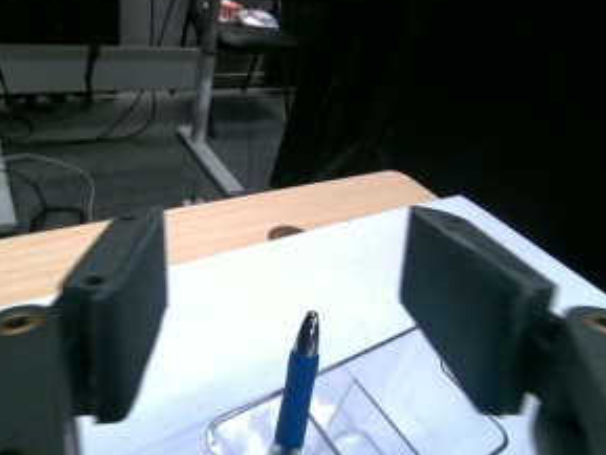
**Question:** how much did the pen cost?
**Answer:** can't tell from the photo

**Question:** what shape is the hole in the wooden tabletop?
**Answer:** looks round

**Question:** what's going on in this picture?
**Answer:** a gripper with two dark fingers is open over a white surface on a wooden table, with a blue pen standing in a clear container between them.

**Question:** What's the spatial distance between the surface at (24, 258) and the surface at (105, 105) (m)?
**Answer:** About 1.799 meters.

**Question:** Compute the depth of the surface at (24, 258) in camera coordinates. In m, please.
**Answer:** About 0.353 meters.

